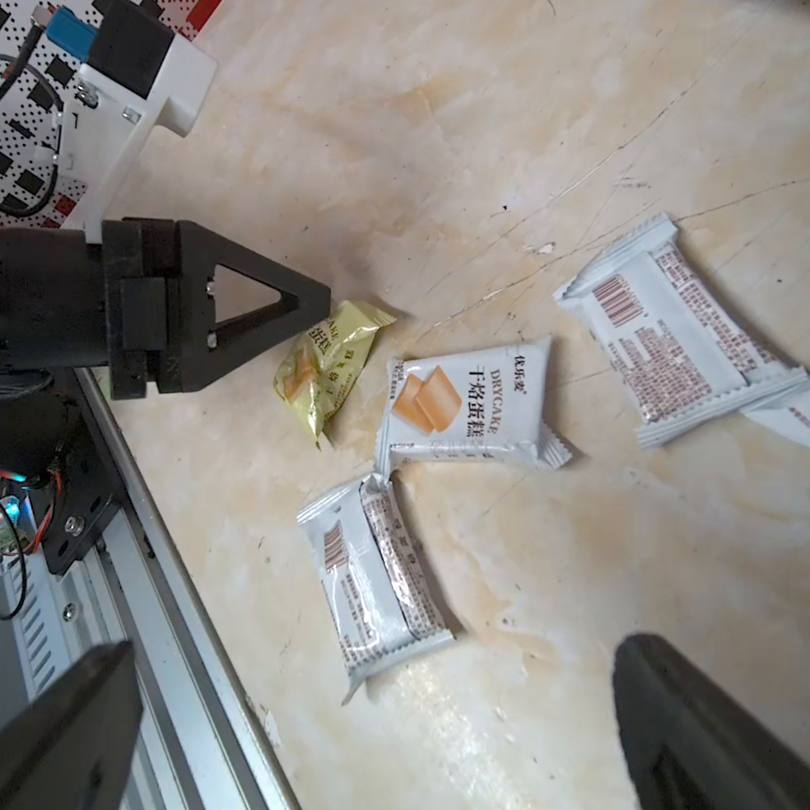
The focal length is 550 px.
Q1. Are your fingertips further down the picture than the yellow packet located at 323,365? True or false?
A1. true

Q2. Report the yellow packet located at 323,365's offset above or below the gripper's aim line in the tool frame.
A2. down 4.6 cm

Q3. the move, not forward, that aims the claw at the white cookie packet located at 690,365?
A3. right 11.4 cm; up 0.0 cm

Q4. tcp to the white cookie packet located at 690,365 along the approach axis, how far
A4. 11.7 cm

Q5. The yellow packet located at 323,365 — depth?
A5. 30.3 cm

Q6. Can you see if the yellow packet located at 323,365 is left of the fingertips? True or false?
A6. true

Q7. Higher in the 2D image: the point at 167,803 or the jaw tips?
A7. the jaw tips

